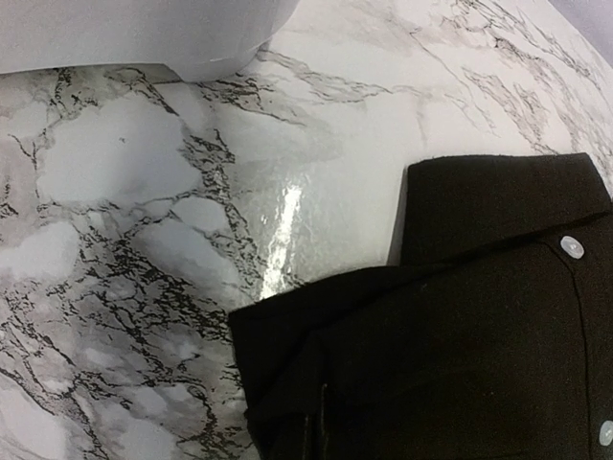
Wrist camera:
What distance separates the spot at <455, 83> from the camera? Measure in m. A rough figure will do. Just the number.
0.13

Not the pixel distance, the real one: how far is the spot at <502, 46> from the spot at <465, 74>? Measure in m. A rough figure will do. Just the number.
0.05

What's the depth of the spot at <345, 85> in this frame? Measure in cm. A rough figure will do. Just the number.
11

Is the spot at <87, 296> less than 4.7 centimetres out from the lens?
no

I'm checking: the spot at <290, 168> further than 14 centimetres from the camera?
no

